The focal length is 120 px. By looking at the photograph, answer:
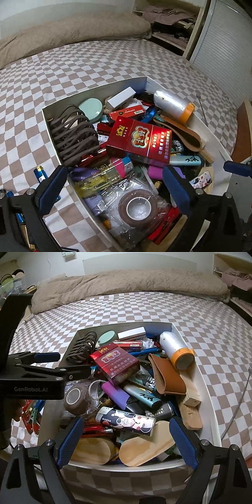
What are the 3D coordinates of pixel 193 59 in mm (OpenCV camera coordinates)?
(631, -609, 838)

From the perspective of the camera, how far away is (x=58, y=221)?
0.462ft

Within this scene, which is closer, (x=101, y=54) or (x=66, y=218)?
(x=66, y=218)

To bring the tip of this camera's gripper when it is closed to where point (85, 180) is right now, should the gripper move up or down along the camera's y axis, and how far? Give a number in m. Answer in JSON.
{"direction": "down", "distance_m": 0.028}

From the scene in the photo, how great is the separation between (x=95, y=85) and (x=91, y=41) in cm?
63.8

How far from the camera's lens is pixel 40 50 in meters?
0.529

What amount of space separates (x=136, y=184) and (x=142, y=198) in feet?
0.072

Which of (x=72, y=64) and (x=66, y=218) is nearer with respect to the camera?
(x=66, y=218)

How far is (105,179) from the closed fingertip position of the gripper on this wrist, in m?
0.032

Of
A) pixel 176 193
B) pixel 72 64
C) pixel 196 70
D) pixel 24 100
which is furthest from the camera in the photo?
pixel 196 70

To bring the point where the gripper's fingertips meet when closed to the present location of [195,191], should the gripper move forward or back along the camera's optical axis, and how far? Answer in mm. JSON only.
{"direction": "back", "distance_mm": 60}

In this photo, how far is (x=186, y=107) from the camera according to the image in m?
0.212

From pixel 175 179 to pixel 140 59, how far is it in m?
0.712

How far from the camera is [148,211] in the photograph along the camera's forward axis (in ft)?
0.364

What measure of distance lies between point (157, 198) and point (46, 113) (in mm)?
215

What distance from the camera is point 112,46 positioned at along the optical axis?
716 mm

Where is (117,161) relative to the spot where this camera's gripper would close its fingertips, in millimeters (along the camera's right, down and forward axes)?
(2, 4, 23)

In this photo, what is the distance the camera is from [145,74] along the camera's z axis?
519mm

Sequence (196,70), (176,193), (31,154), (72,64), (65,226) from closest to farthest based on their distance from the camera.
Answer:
(176,193), (65,226), (31,154), (72,64), (196,70)

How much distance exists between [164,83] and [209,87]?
416mm

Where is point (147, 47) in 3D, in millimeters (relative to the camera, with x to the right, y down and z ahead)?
(194, -664, 842)

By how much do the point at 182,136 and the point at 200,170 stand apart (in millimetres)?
72

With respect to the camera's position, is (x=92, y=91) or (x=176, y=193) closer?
(x=176, y=193)

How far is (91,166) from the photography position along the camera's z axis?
0.159 metres

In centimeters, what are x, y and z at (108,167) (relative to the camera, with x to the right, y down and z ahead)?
(-2.2, 5.4, 14.7)

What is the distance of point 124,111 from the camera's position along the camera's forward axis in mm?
210

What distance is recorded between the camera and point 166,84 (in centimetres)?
51.0
